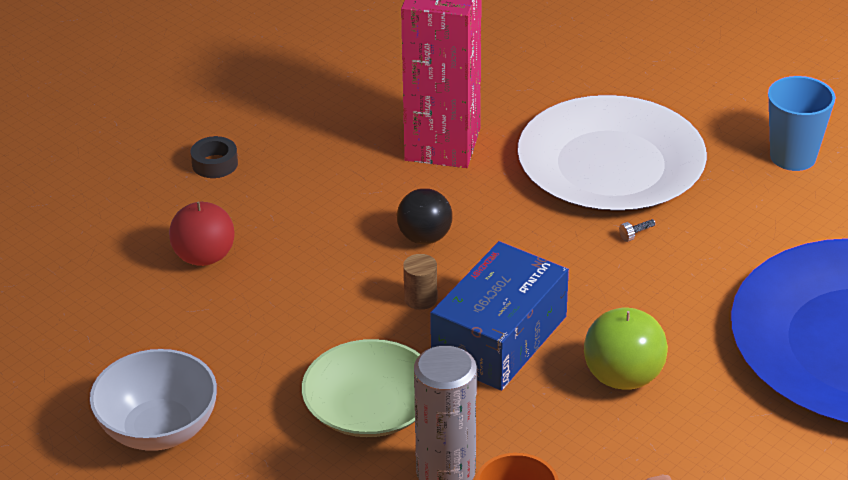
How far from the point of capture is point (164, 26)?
2.282 meters

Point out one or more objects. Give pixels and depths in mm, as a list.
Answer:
- cylinder (420, 281): 1872 mm

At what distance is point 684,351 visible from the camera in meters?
1.846

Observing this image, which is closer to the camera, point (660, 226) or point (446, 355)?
point (446, 355)

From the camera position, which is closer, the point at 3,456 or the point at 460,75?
the point at 3,456

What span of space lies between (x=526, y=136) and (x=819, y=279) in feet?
1.176

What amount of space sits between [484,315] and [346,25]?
59.9 cm

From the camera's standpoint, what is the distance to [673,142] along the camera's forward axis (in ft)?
6.823

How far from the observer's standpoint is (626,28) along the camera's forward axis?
226.7cm

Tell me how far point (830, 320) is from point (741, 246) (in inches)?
5.36

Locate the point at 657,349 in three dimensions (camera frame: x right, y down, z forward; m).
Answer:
(0.213, 0.100, 1.770)

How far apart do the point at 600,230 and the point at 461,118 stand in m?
0.188

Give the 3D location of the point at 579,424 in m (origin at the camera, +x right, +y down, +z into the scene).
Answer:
(0.142, 0.169, 1.773)

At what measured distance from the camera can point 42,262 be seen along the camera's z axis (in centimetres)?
195.7

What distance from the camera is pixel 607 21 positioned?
227.8 centimetres

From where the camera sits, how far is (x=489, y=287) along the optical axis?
1.825m

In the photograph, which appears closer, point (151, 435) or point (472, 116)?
point (151, 435)

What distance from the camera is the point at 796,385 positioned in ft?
5.870
